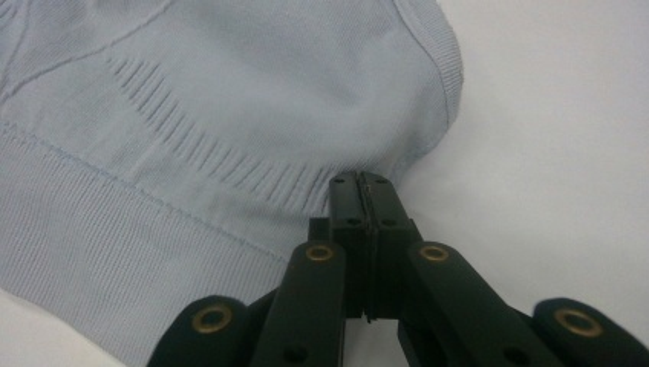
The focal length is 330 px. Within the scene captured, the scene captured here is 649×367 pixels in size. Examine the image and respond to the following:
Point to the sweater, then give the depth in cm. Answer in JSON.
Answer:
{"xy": [190, 138], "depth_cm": 12.9}

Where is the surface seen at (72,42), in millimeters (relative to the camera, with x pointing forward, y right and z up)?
(157, -120, 67)

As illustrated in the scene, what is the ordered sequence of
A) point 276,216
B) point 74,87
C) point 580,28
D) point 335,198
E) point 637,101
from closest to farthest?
point 335,198
point 276,216
point 74,87
point 637,101
point 580,28

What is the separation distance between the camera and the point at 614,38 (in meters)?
0.194

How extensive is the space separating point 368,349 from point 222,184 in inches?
2.95

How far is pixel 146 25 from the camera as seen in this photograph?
0.159 metres

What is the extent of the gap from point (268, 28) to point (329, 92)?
0.041 meters

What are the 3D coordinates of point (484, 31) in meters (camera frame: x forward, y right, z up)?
(0.198, 0.096, 0.091)

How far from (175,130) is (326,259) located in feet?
0.302

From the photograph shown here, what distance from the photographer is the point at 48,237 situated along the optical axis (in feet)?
0.373

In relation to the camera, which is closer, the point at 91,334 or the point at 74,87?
the point at 91,334

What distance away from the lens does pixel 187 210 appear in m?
0.115

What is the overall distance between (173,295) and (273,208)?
0.040 meters

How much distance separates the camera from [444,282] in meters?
0.063

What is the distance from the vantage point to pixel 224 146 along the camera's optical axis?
0.127 metres

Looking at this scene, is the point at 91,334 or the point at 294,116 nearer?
the point at 91,334

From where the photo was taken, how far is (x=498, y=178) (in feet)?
0.497

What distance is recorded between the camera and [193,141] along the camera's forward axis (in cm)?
12.9
